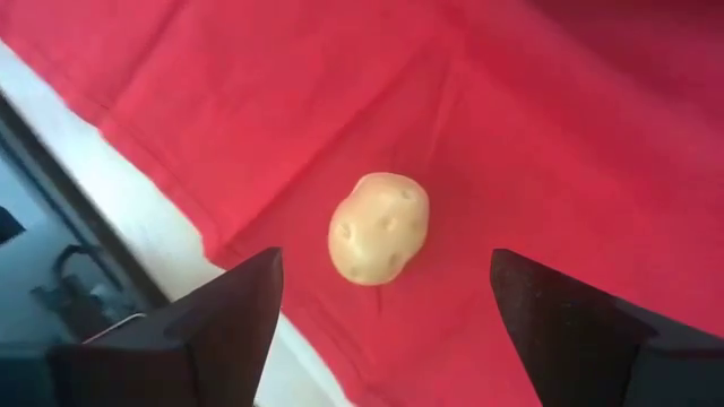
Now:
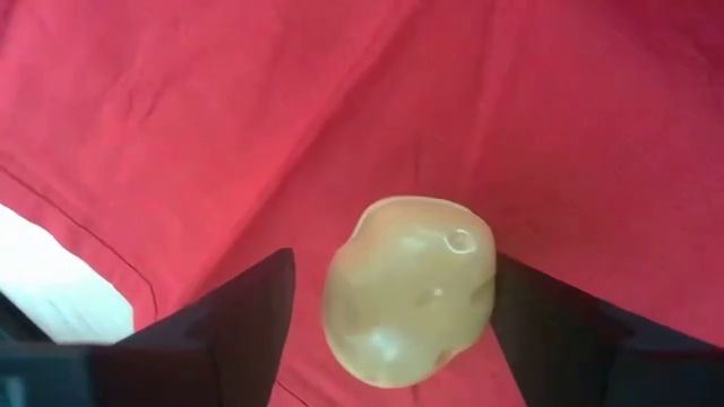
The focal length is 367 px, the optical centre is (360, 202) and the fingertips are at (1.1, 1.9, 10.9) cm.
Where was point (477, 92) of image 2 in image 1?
[433, 120]
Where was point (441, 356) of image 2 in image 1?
[393, 259]
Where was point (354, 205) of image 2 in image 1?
[354, 176]
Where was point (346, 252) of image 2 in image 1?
[346, 202]
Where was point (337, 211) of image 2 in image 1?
[343, 179]
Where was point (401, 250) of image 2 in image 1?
[375, 198]
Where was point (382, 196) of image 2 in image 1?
[370, 172]
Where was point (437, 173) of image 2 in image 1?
[405, 163]
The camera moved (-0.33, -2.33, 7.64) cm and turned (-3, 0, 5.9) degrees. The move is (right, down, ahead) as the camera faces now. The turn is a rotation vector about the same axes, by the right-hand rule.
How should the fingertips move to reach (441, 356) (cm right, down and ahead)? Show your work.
In image 1: (393, 259)
Lens distortion: small
Without the rotation = (393, 259) rotated by (3, 0, -5.9) degrees = (397, 236)
Parallax in y = 236 - 356 = -120 px
Pixels from centre = 236 - 202 = 34 px
Depth = (focal length * move down - pixels from centre * move ahead) / parallax = (367 * (-2.33) - 34 * 7.64) / (-120) = (-855.11 - 259.76) / (-120) = -1114.87 / (-120) = 9.3 cm
Right of the camera = (x - centre x) * depth / focal length = (441 - 360) * 9.3 / 367 = 2.1 cm
Down from the camera = (y - centre y) * depth / focal length = (356 - 202) * 9.3 / 367 = 3.9 cm
From the fingertips = (right, down, depth) - fingertips = (2.1, 3.9, 9.3) - (1.1, 1.9, 10.9) = (1.0, 2.0, -1.6) cm
If I closed now, would that point be between the fingertips? maybe
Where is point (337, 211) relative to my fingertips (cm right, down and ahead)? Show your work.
In image 1: (343, 179)
Lens distortion: small
Without the rotation = (343, 179) rotated by (3, 0, -5.9) degrees = (340, 162)
Parallax in y = 162 - 211 = -49 px
Pixels from centre = 162 - 202 = -40 px
Depth = (focal length * move down - pixels from centre * move ahead) / parallax = (367 * (-2.33) - (-40) * 7.64) / (-49) = (-855.11 - (-305.6)) / (-49) = -549.51 / (-49) = 11.2 cm
Right of the camera = (x - centre x) * depth / focal length = (337 - 360) * 11.2 / 367 = -0.7 cm
Down from the camera = (y - centre y) * depth / focal length = (211 - 202) * 11.2 / 367 = 0.3 cm
From the fingertips = (right, down, depth) - fingertips = (-0.7, 0.3, 11.2) - (1.1, 1.9, 10.9) = (-1.8, -1.6, 0.3) cm
If I closed now, would that point be between the fingertips? maybe
